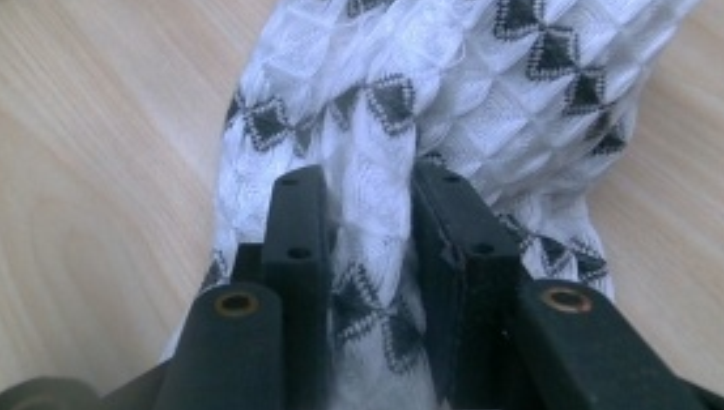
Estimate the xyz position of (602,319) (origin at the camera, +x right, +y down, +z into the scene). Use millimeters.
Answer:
(27, 13, 68)

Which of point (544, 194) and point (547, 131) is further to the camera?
point (544, 194)

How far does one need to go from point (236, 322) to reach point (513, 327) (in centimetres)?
3.4

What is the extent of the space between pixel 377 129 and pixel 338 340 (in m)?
0.034

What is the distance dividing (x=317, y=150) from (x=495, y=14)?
3.9cm

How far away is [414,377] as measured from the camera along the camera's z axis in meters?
0.085

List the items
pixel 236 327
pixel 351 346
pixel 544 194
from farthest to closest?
pixel 544 194
pixel 351 346
pixel 236 327

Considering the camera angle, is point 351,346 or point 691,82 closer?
point 351,346

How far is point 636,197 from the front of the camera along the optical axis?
0.149 m

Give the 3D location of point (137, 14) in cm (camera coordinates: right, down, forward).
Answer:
(-7.0, -6.0, 17.0)

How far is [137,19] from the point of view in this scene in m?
0.169

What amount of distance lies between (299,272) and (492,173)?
45 millimetres

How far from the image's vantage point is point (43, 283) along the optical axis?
13.4 centimetres

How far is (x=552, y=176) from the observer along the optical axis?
115 mm

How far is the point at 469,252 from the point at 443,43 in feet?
0.126

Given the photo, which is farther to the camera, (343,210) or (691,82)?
(691,82)

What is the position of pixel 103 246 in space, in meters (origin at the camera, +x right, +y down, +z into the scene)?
(-0.065, 0.011, 0.139)

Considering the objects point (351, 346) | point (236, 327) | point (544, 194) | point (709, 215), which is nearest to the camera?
point (236, 327)

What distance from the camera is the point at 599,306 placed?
0.070m

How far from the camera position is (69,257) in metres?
0.137

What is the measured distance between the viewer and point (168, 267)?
137mm

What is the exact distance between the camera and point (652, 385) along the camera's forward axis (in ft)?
0.190

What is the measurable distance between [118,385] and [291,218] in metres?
0.072
